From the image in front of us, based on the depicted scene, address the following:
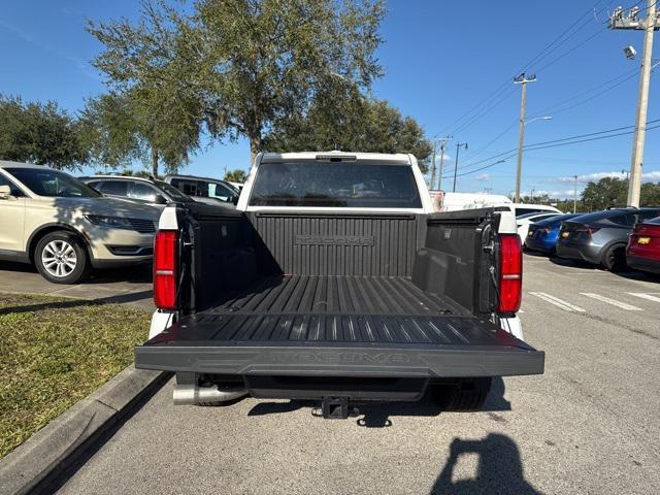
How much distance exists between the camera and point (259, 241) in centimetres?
448

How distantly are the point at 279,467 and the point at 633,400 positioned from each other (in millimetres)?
3028

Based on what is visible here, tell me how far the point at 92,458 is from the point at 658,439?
376 centimetres

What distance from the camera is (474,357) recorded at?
2.29 metres

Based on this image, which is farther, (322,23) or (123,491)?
(322,23)

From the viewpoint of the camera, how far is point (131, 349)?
430 centimetres

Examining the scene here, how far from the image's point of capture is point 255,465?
2.76 meters

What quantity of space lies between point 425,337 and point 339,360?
519 millimetres

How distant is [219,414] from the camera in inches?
134

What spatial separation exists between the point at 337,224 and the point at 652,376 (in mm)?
3353

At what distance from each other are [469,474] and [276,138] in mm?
16578

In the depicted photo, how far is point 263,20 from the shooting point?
43.9ft

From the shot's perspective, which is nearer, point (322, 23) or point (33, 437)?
point (33, 437)

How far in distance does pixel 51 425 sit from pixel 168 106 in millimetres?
13457

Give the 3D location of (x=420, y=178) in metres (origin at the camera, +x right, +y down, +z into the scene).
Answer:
(0.92, -0.70, 4.64)

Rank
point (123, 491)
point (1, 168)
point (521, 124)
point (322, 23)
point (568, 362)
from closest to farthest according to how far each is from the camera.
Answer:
1. point (123, 491)
2. point (568, 362)
3. point (1, 168)
4. point (322, 23)
5. point (521, 124)

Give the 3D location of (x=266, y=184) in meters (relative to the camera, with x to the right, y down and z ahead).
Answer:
(-0.65, -0.65, 4.70)

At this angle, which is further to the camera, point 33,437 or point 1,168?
point 1,168

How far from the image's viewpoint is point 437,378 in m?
2.56

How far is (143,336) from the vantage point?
15.3 ft

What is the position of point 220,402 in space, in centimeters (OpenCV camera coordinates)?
(-72, 101, 297)

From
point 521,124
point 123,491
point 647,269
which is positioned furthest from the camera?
point 521,124

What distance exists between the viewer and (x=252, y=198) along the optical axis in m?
4.62
